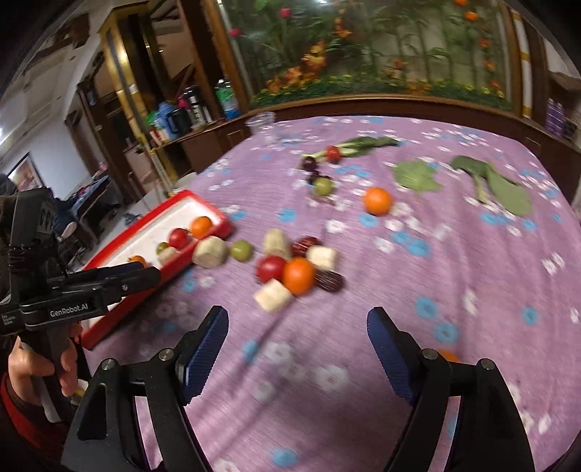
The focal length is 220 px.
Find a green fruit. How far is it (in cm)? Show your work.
Pixel: (243, 251)
Edges: (234, 258), (249, 243)
Size in the image = sqrt((249 - 234)**2 + (258 - 243)**2) = 21 px
Actual size ~ 2.6 cm
Distance = focal length * actual size / size in the image = 220 * 2.6 / 21 = 27.2 cm
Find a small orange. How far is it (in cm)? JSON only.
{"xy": [200, 225], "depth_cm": 29.1}
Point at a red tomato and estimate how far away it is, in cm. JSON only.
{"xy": [333, 154], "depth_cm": 37.4}
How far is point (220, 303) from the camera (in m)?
0.224
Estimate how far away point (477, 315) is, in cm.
14.2
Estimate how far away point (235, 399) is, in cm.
14.7
